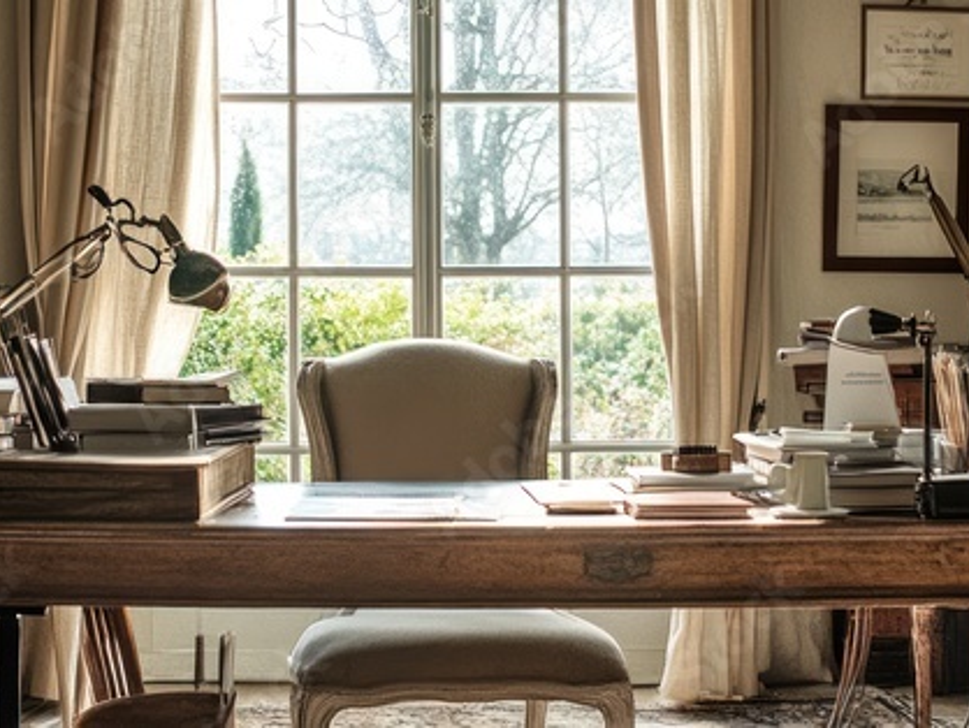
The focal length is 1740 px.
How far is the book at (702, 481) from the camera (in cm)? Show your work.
Edge pixels: (624, 479), (759, 478)
Actual span: about 22.5 cm
Span in pixels = sqrt((759 - 624)^2 + (479 - 478)^2) = 135 px
Distance = focal length * actual span / span in pixels = 1740 * 22.5 / 135 = 290.0 cm
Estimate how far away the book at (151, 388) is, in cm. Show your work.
Edge pixels: (84, 388), (232, 388)
Actual span: about 24.1 cm
Span in pixels = 232 - 84 = 148 px
Distance = focal length * actual span / span in pixels = 1740 * 24.1 / 148 = 283.3 cm
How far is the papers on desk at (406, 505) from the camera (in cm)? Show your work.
Edge pixels: (294, 502), (500, 502)
Actual span: about 33.1 cm
Span in pixels = 500 - 294 = 206 px
Distance = focal length * actual span / span in pixels = 1740 * 33.1 / 206 = 279.6 cm
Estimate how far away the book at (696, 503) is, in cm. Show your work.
Edge pixels: (624, 504), (754, 504)
Actual span: about 19.8 cm
Span in pixels = 754 - 624 = 130 px
Distance = focal length * actual span / span in pixels = 1740 * 19.8 / 130 = 265.0 cm
